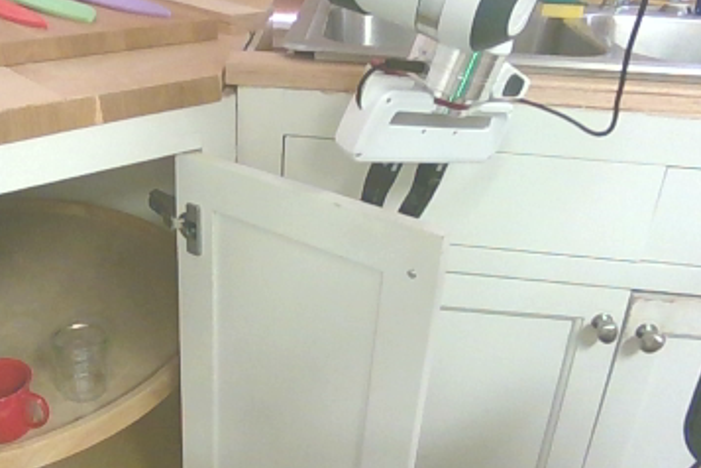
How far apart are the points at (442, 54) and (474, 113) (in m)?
0.096
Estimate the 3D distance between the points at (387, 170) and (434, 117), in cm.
6.6
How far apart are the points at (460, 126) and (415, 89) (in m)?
0.085
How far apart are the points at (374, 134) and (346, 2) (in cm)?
12.3
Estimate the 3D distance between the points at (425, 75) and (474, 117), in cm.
9.2
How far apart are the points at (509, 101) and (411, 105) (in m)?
0.120
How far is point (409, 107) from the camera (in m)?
0.705
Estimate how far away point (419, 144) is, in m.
0.736
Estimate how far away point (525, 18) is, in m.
0.602
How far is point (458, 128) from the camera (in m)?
0.752
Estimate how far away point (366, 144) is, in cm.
70.0
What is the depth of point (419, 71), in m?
0.700
